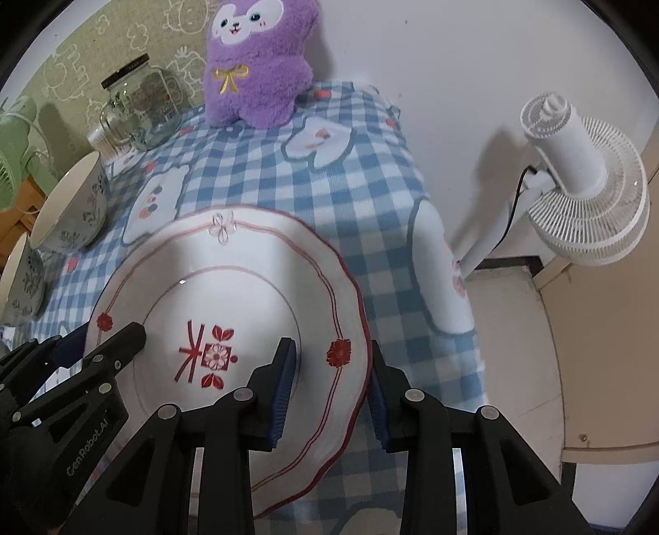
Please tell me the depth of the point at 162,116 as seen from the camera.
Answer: 22.9 centimeters
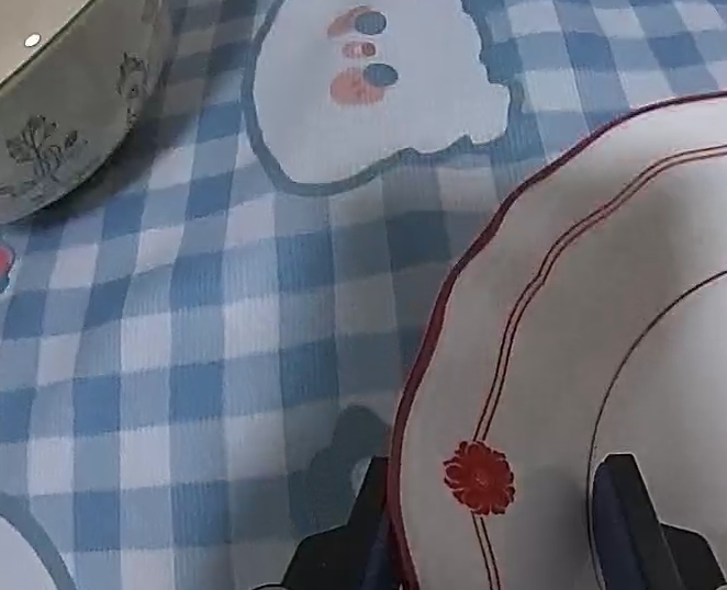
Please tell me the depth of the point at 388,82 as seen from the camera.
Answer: 19.0 centimeters
